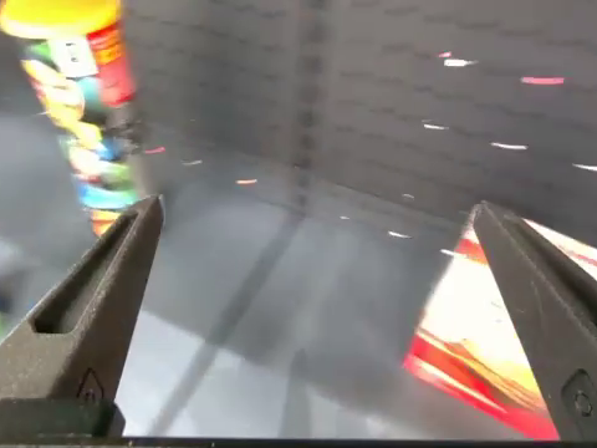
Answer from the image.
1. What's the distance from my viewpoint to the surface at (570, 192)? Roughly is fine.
~14 in
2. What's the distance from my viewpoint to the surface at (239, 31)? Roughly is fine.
~16 in
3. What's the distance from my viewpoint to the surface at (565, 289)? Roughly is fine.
~3 in
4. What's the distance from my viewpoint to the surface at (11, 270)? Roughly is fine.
~15 in
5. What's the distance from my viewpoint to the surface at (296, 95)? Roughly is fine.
~16 in
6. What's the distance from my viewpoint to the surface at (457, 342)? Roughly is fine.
~12 in
